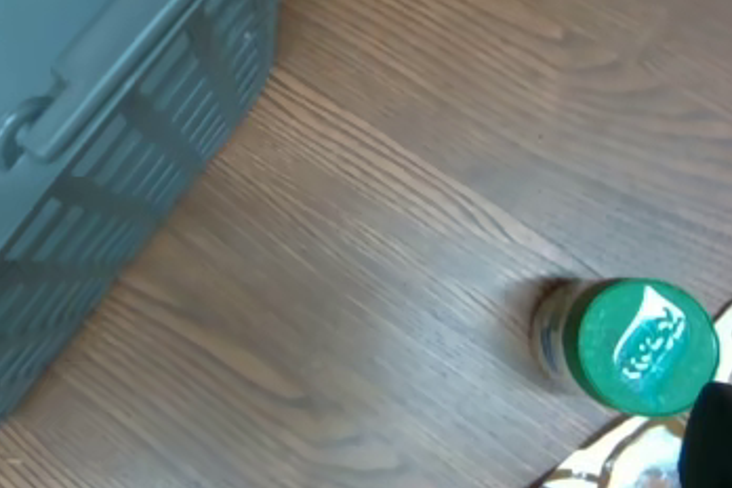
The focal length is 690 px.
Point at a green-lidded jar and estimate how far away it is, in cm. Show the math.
Location: (621, 331)
Edges: (625, 278), (625, 411)
Apparent span = 411 - 278 = 133 px
True span ≈ 6.2 cm
Depth = focal length × true span / apparent span = 690 × 6.2 / 133 = 32.2 cm
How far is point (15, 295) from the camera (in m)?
0.265
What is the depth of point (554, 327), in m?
0.363
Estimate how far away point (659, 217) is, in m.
0.414
